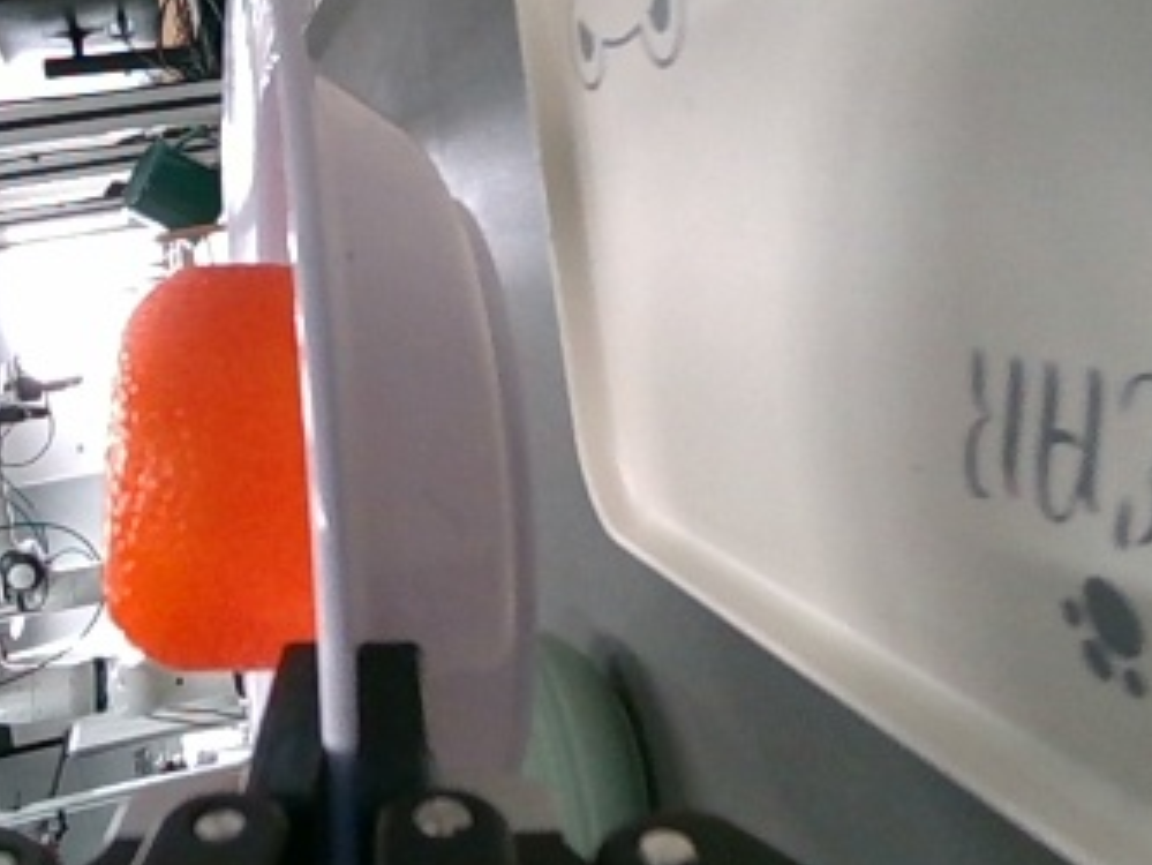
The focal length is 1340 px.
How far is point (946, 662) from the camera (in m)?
0.28
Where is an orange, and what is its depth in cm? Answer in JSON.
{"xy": [212, 468], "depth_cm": 19.5}
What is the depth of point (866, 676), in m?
0.31
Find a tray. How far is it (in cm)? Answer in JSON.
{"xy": [1029, 126], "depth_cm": 22.4}
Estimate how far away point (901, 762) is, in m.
0.31
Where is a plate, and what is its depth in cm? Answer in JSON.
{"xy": [316, 264], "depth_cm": 16.4}
